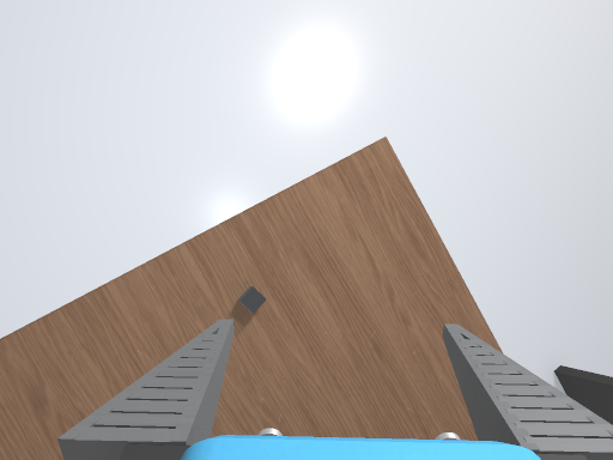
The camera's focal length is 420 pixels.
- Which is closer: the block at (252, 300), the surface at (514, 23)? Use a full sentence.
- Between the block at (252, 300) and the surface at (514, 23), the one that comes first in depth is the block at (252, 300).
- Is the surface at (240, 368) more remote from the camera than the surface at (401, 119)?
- no
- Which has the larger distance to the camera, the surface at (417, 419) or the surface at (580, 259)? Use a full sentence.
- Comparing how far the surface at (417, 419) and the surface at (580, 259) are from the camera, the farther is the surface at (580, 259).
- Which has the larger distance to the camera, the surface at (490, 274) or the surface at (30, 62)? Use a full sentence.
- Measured from the camera, the farther of the surface at (490, 274) and the surface at (30, 62) is the surface at (490, 274).
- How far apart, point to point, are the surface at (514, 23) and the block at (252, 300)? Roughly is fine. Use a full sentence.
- The surface at (514, 23) and the block at (252, 300) are 150 cm apart.
